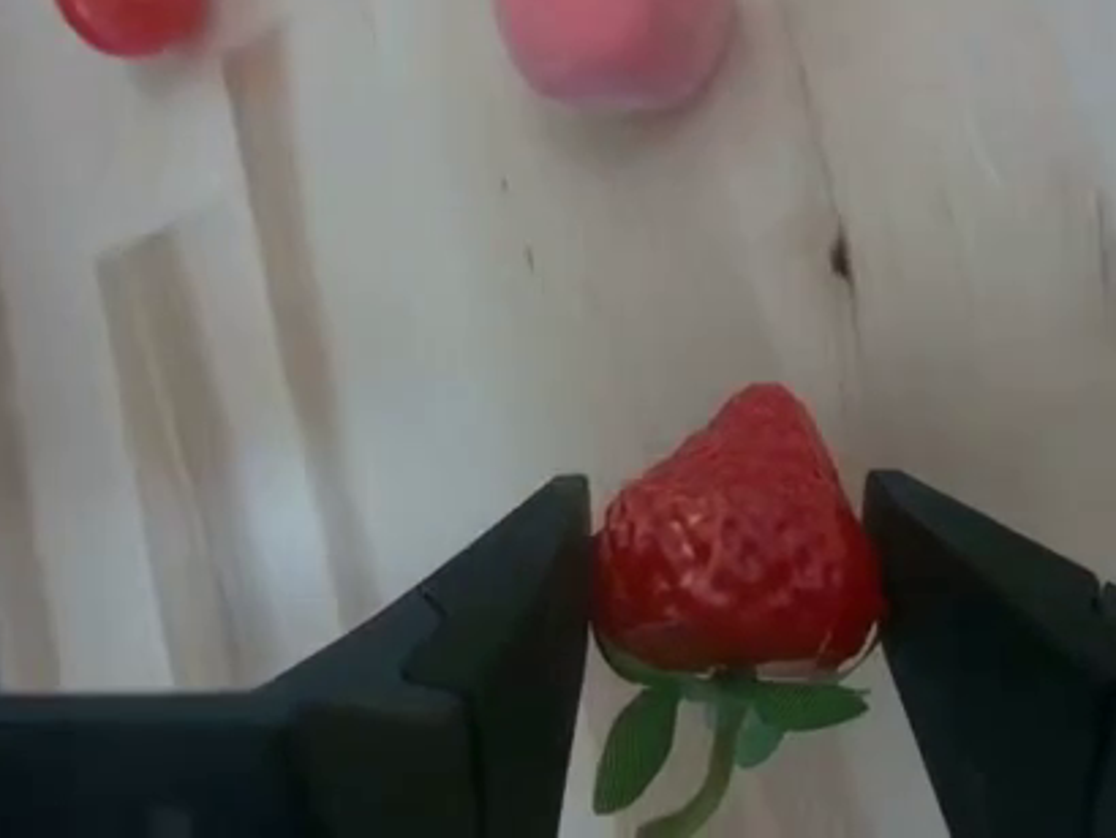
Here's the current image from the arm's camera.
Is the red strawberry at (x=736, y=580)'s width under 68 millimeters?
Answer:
yes
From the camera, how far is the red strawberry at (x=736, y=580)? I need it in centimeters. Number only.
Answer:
8.7
